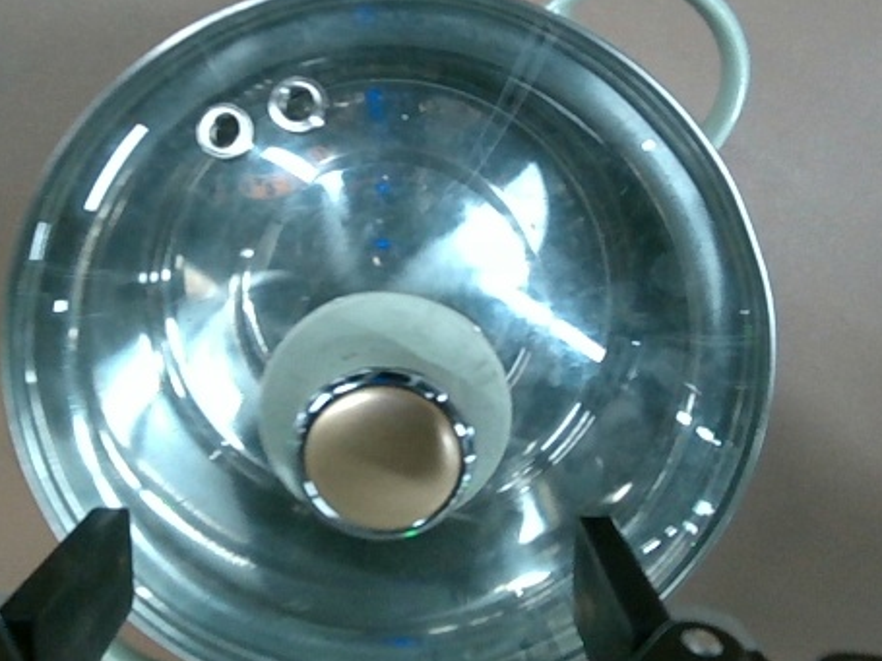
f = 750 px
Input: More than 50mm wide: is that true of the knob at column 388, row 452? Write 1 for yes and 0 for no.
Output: 0
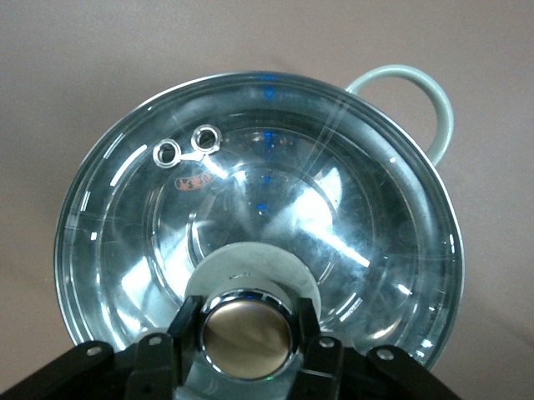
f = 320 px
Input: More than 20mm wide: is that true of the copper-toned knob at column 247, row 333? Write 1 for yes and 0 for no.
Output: 1
